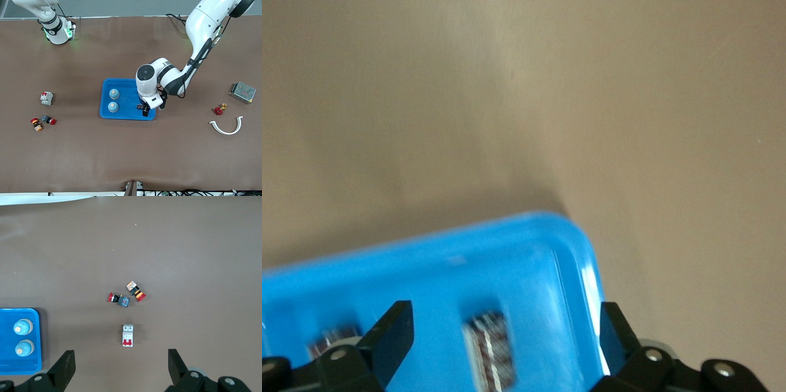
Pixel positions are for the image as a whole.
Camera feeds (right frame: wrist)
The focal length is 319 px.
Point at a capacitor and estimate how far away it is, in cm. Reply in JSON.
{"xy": [489, 353], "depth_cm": 23.0}
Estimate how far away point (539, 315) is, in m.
0.236
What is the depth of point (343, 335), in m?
0.224
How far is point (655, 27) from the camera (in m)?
0.236
